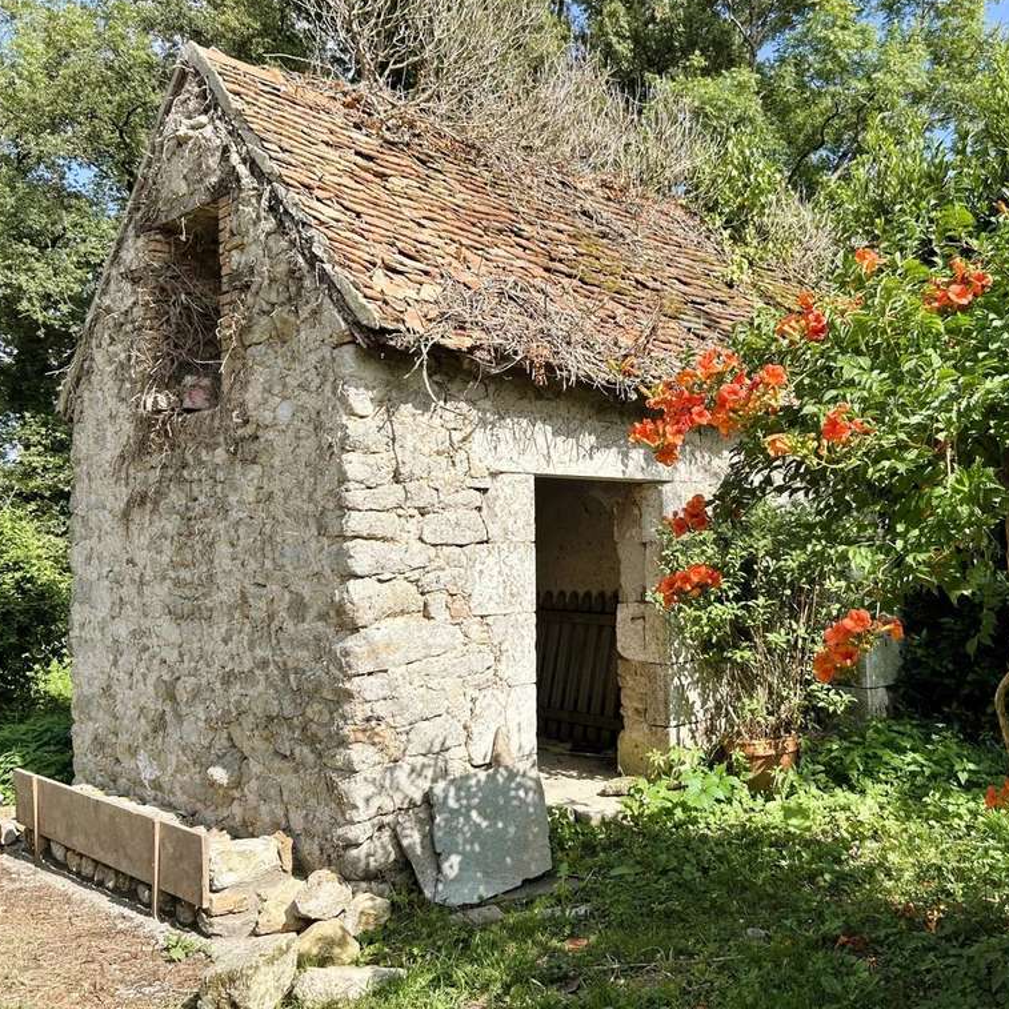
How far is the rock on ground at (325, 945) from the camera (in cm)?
469.1
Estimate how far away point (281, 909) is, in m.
5.133
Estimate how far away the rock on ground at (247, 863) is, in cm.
539.1
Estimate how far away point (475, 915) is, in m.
5.016
